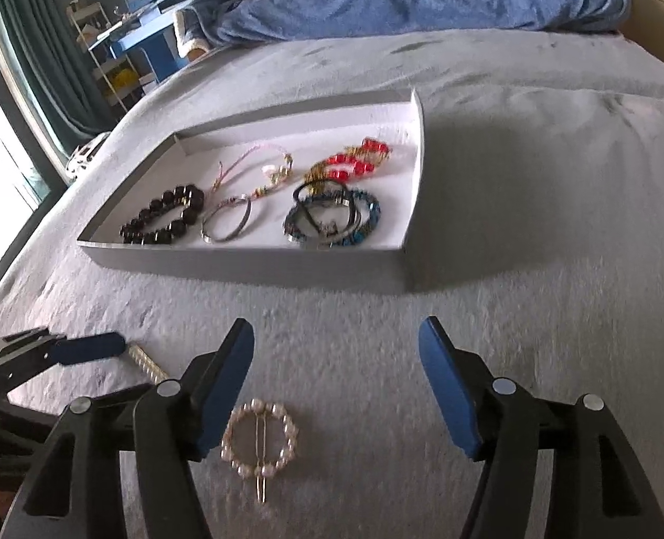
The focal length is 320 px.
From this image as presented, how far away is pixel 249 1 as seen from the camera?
2.377ft

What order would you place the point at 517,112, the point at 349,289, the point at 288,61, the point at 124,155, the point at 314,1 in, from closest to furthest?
the point at 349,289
the point at 517,112
the point at 124,155
the point at 288,61
the point at 314,1

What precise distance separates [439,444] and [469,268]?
0.093 m

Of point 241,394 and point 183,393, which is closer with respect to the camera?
point 183,393

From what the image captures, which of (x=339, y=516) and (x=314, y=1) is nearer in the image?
(x=339, y=516)

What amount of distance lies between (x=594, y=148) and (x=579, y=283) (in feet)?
0.520

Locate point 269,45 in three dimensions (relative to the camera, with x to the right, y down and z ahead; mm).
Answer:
(-184, -648, 766)

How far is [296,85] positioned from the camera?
1.433 feet

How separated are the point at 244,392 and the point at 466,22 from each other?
87.6 centimetres

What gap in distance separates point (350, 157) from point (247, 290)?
0.420ft

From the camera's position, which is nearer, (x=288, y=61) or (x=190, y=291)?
(x=190, y=291)

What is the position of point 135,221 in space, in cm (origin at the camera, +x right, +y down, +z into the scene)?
(-18.7, -4.3, 26.5)

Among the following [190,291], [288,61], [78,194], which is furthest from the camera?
[288,61]

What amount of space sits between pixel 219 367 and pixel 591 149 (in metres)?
0.306

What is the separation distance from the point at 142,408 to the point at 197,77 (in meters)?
0.831

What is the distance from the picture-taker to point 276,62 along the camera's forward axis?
0.577 m

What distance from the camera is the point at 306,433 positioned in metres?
0.131

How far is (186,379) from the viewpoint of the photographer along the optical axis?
0.265 ft

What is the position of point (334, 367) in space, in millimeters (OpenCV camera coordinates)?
(1, 47, 149)

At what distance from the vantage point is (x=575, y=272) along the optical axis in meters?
0.141

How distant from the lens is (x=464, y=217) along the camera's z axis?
18.8 cm

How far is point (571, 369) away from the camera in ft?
0.372

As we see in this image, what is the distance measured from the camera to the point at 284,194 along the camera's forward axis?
24.6 centimetres
